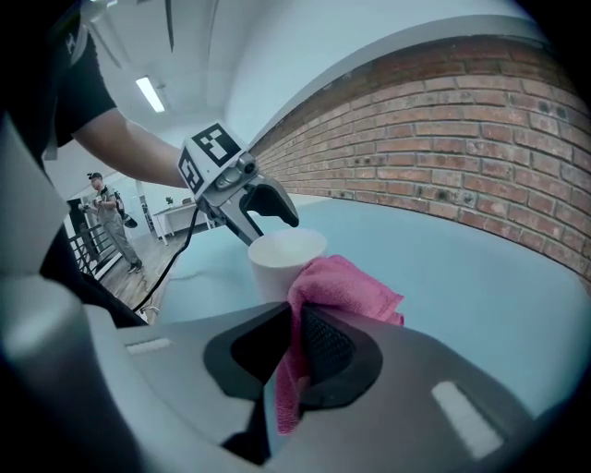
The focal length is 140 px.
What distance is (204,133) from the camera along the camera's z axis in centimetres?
13.0

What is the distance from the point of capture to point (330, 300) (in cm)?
9.8

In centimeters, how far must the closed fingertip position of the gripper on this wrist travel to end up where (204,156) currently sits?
18.0

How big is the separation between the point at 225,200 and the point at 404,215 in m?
0.55

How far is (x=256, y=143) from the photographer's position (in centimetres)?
168.1

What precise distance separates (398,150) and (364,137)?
0.18 meters

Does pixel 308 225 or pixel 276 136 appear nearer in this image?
pixel 308 225

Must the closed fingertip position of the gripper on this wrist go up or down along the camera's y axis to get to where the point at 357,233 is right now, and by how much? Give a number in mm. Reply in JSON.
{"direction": "up", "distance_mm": 60}

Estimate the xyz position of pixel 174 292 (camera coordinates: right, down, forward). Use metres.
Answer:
(-0.234, 0.107, 0.205)

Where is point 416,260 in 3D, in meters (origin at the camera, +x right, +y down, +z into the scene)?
(0.222, 0.047, 0.214)

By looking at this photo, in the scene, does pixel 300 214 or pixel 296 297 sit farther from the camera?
pixel 300 214

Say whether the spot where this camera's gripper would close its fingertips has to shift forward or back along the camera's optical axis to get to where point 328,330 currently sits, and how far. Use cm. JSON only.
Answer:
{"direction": "back", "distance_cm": 3.5}

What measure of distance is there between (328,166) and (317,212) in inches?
15.85

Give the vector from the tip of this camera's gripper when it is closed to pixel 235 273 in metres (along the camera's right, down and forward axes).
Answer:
(-0.114, 0.019, 0.144)

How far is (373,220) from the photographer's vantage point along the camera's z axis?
42.9cm

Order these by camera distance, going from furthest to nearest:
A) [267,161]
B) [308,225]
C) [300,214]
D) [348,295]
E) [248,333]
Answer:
[267,161], [300,214], [308,225], [348,295], [248,333]

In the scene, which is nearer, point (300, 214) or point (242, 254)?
point (242, 254)

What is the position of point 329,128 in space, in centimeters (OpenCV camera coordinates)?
(17.7, -61.1, 67.6)

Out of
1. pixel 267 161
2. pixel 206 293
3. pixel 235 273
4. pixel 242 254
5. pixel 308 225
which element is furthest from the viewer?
pixel 267 161

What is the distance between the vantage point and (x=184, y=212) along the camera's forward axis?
10.358 feet

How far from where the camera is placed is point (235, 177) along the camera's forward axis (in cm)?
17.6

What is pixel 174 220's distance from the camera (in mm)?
3131

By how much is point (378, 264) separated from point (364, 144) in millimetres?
597

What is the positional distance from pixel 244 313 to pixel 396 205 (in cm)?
65.9

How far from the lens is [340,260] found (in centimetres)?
11.6

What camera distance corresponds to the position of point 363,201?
26.13 inches

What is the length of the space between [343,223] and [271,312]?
39.7 centimetres
